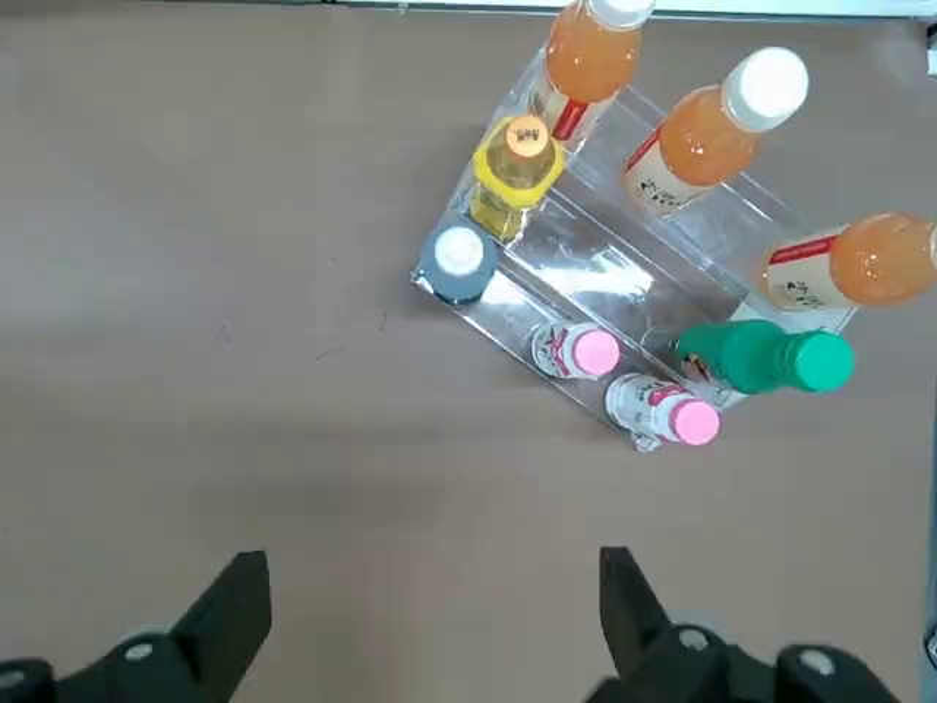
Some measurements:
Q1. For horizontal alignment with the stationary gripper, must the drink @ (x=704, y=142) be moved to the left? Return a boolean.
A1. True

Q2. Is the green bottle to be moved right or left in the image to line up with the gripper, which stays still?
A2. left

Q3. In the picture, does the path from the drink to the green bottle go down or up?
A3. down

